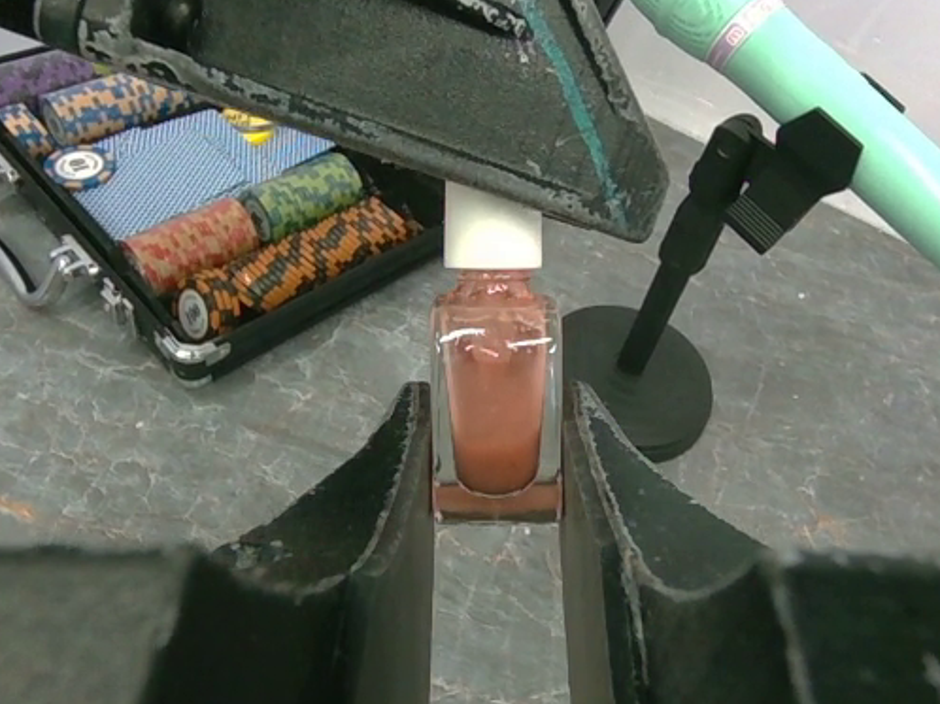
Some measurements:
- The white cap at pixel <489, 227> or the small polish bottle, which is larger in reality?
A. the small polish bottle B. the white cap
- A. the small polish bottle
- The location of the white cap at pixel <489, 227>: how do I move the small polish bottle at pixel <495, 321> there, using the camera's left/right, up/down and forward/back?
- 0.1 cm to the left, 1.5 cm up, 0.6 cm forward
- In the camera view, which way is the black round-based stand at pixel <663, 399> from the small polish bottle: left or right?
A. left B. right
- B. right
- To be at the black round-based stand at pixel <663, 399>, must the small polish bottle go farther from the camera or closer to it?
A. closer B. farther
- B. farther
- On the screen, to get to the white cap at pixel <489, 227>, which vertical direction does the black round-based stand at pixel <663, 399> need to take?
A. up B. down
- A. up
